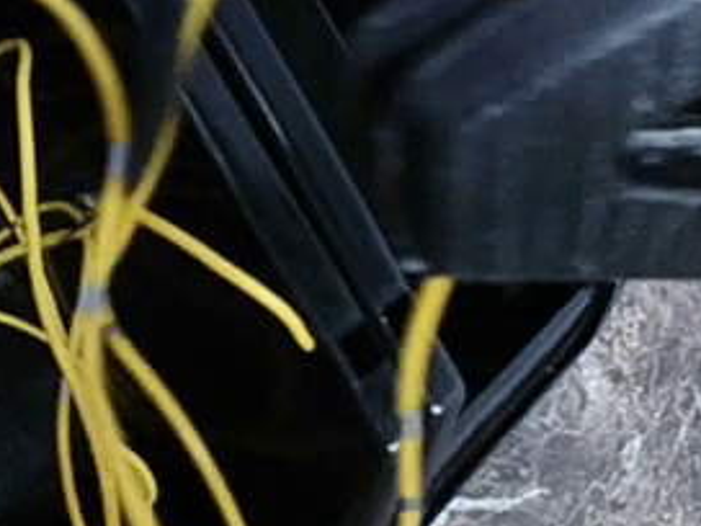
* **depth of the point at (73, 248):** 7 inches
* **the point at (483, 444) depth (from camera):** 8 inches
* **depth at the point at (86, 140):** 6 inches
